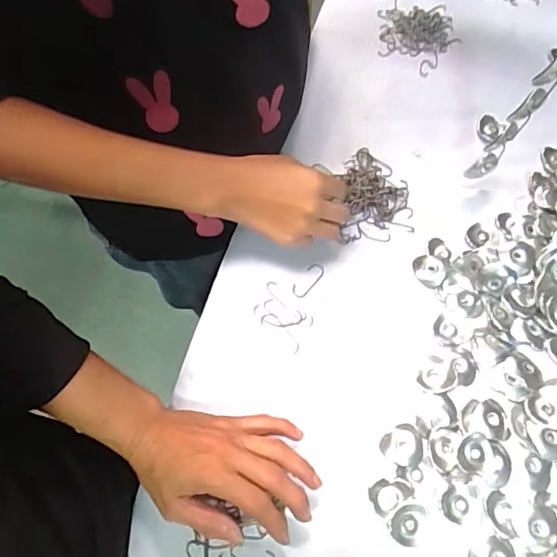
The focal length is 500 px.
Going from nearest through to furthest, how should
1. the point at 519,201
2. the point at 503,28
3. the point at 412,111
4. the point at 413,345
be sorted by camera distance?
1. the point at 413,345
2. the point at 519,201
3. the point at 412,111
4. the point at 503,28

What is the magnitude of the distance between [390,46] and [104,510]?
619mm

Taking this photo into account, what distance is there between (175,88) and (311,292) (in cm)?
24.7

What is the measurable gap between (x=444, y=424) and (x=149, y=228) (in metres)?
0.333

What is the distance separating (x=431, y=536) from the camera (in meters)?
0.389

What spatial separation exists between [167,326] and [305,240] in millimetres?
1043

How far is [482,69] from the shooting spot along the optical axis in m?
0.626

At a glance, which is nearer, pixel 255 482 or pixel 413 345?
pixel 255 482

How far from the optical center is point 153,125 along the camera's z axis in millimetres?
440

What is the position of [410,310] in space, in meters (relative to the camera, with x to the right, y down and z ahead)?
(0.128, 0.031, 0.475)

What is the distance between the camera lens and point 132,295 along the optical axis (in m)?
1.437

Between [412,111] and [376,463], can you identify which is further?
[412,111]

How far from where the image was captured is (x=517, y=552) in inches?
15.05

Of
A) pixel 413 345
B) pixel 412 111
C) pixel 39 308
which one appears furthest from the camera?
pixel 412 111

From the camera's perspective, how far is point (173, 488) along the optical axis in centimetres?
37.3

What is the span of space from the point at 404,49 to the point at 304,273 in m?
0.364

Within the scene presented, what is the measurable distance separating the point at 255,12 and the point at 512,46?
422mm

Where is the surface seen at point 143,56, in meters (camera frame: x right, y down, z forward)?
(-0.125, -0.207, 0.475)

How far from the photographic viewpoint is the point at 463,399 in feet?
1.425

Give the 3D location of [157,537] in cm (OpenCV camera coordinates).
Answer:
(-9.4, 20.3, 39.6)

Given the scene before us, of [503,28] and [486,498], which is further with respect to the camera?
[503,28]

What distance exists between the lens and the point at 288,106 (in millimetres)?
532

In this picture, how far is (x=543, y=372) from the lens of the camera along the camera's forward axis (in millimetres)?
443
